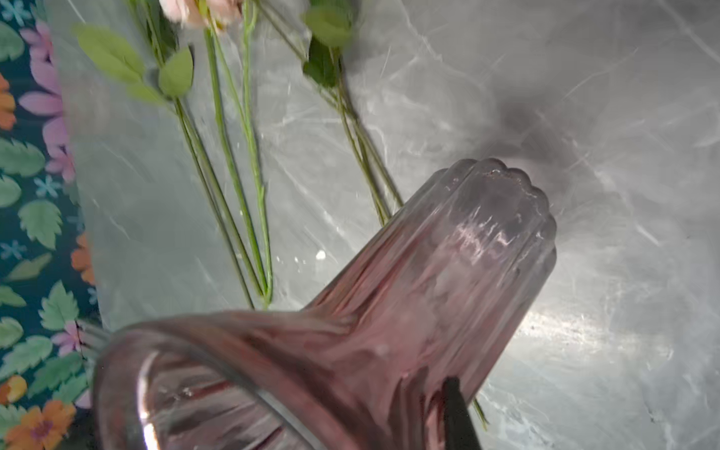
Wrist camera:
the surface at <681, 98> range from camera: 7 in.
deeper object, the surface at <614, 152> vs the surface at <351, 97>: The surface at <351, 97>.
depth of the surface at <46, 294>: 27 in.
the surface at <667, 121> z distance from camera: 8 in.
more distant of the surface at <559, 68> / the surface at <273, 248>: The surface at <273, 248>.
